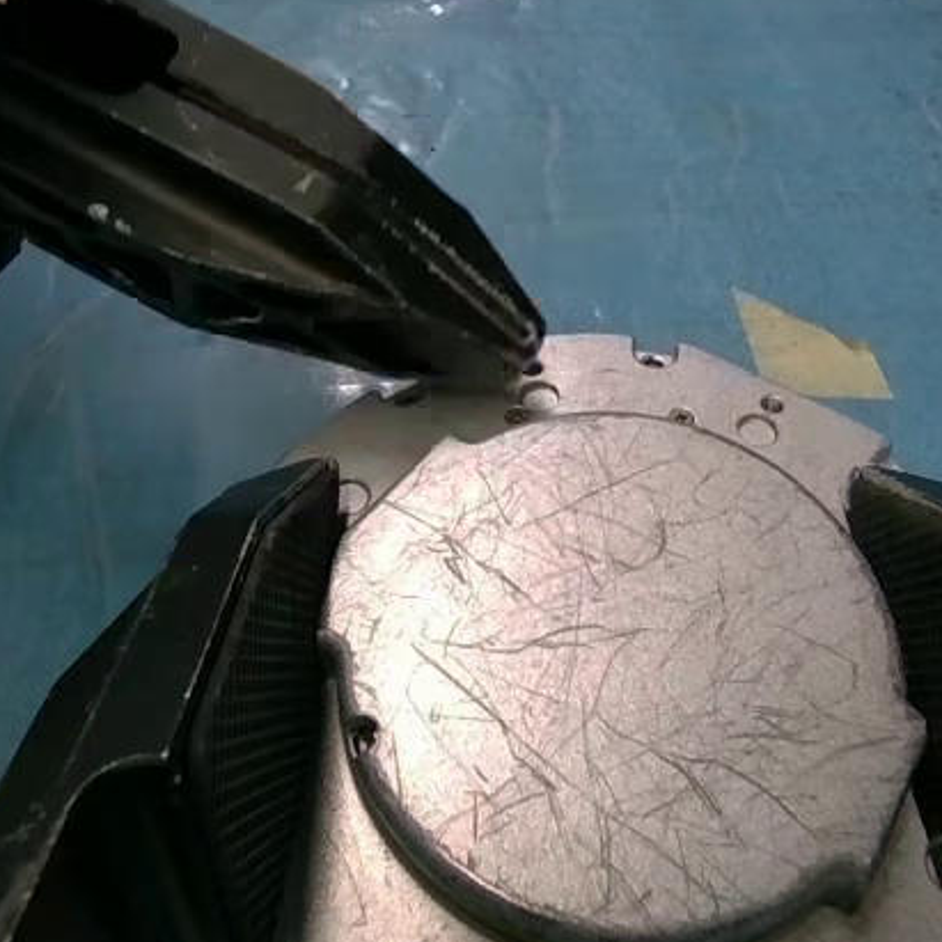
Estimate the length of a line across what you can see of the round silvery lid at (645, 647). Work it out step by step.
True span ~ 5.2 cm
Opposite edges: (353, 761), (860, 565)
Apparent span = sqrt((860 - 353)**2 + (761 - 565)**2) = 544 px
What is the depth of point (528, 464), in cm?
9.9
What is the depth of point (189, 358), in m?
0.17
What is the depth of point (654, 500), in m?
0.10
